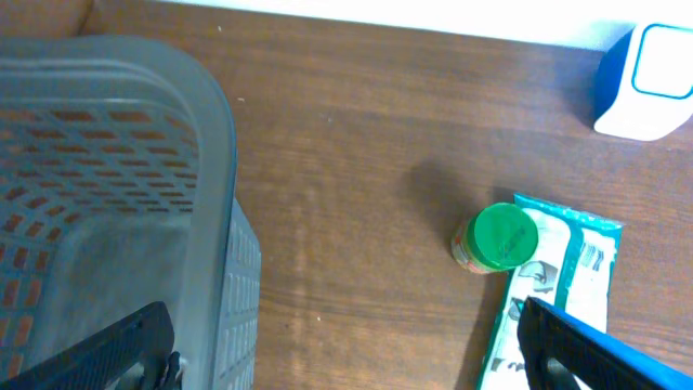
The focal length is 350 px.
> Sideways move to line up with the grey basket @ column 126, row 232, please.
263mm left
> Estimate how much forward motion is left before the fingertips draw even with the grey basket @ column 126, row 232.
Approx. 281mm
